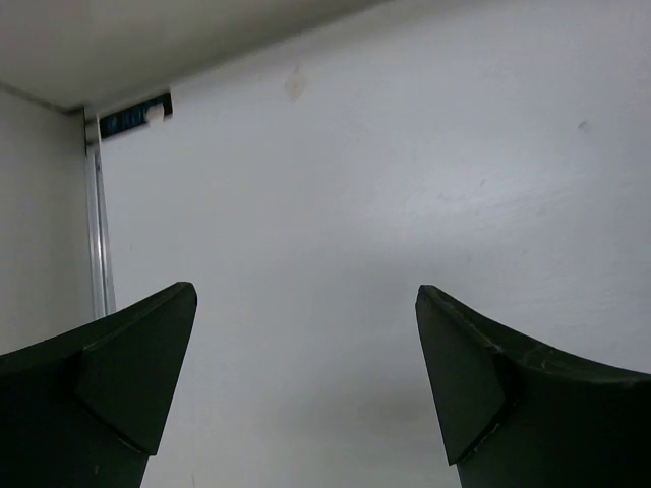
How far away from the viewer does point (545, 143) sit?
32.9 cm.
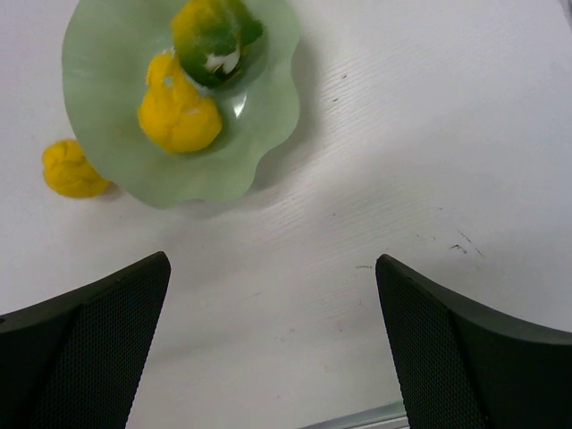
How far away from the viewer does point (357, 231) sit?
33.2 cm.
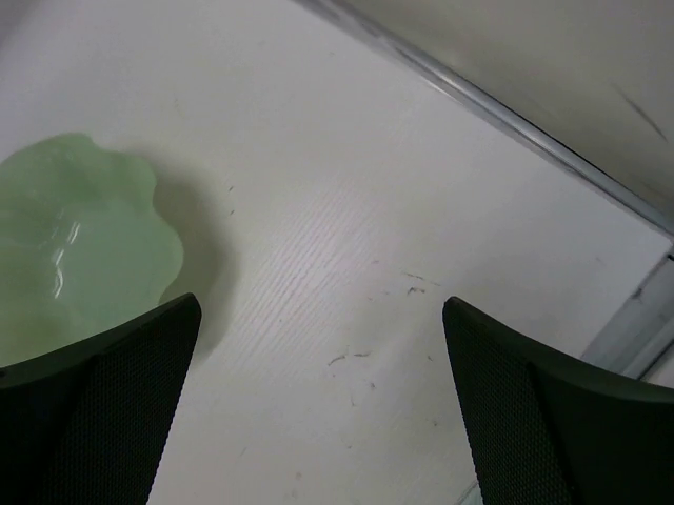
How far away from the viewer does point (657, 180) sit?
28.6 cm.
